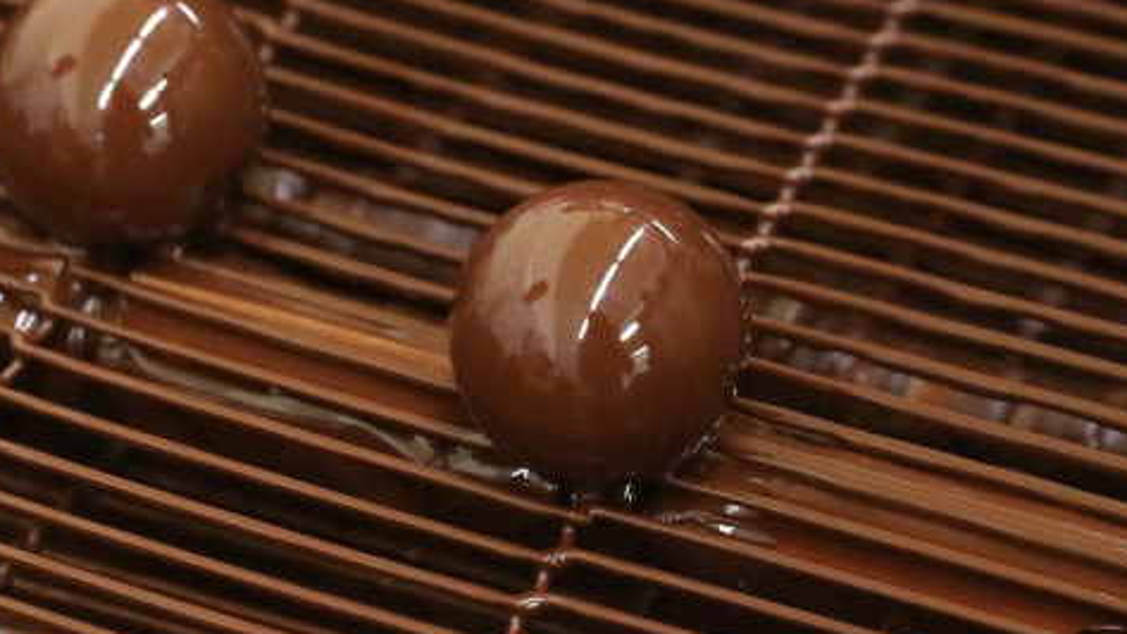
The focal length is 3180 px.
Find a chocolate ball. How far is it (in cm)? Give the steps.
Pixel: (599, 332)
Edges: (577, 487), (623, 182)
Size in the image = √((623 − 577)² + (487 − 182)²) = 308 px
Physical size ≈ 2.8 cm
Distance = focal length × physical size ÷ size in the image = 3180 × 2.8 ÷ 308 = 28.9 cm
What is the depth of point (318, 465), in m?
0.305
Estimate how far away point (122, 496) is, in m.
0.304
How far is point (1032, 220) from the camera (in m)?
0.320
